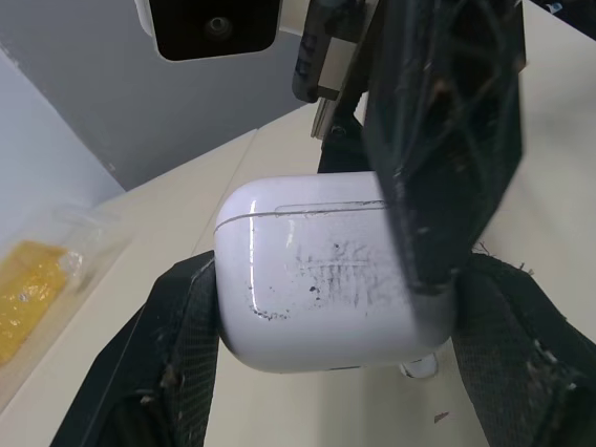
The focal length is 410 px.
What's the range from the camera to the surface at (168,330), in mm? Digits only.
67

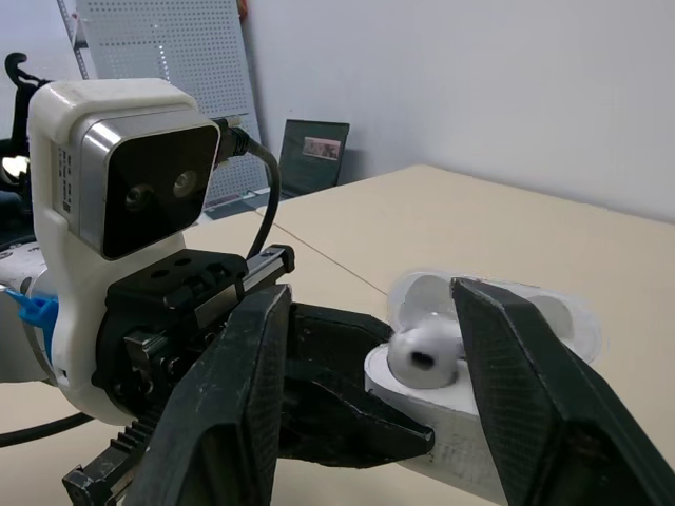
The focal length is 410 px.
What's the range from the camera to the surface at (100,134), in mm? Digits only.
102

